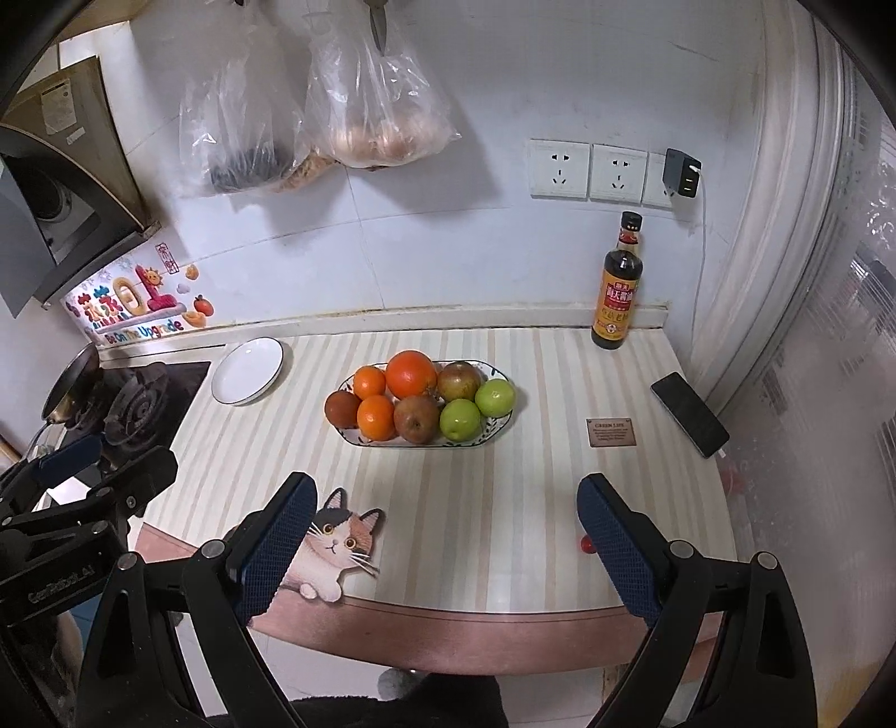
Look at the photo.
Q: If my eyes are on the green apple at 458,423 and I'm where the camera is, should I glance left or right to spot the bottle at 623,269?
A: Right.
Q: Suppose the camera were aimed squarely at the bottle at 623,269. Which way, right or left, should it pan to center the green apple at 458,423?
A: Left.
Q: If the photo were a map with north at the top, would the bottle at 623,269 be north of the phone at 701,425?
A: Yes.
